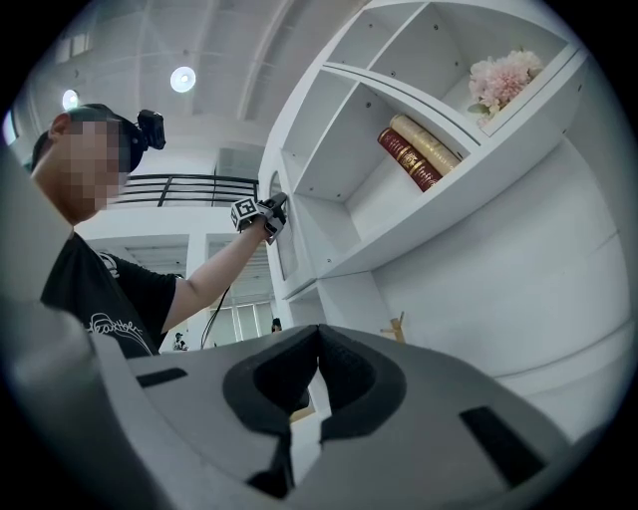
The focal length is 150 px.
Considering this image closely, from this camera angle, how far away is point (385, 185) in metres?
0.454

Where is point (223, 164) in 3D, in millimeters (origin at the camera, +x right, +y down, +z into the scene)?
(-2414, -2237, 3140)

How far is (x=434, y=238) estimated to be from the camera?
34.2 centimetres

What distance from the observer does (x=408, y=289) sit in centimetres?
40.8

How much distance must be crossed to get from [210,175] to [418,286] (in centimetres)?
324.2

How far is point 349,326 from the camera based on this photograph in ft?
1.198

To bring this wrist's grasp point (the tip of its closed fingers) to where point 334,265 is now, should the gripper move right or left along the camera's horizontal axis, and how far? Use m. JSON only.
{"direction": "right", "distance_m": 0.042}

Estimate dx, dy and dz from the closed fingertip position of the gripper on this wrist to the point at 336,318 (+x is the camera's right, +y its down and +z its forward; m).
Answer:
(0.052, 0.113, 0.253)

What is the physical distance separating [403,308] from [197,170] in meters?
3.731

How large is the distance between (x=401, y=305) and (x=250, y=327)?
6060 mm

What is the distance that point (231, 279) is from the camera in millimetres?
382

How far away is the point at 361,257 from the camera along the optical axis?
31.4 cm

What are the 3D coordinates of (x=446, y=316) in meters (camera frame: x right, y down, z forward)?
(0.336, 0.168, 0.310)

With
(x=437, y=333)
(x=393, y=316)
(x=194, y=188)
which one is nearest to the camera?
(x=437, y=333)

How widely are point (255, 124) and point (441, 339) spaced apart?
5.272 metres

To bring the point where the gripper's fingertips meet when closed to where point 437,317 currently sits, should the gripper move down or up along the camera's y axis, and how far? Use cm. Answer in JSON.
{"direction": "down", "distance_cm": 12.4}

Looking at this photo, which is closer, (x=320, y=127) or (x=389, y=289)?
(x=389, y=289)

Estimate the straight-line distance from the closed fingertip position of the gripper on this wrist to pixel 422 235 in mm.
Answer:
317

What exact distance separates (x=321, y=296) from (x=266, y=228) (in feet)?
0.848

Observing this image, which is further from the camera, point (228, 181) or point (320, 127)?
point (228, 181)

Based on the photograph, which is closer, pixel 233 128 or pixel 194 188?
pixel 194 188

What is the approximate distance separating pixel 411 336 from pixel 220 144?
14.380 ft

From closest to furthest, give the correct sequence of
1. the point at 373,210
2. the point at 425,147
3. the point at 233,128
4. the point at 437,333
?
the point at 425,147
the point at 437,333
the point at 373,210
the point at 233,128

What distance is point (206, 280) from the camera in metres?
0.334

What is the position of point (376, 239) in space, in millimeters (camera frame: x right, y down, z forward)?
(95, -22, 240)

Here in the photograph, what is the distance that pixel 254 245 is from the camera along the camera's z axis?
424 mm

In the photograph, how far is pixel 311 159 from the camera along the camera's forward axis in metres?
0.402
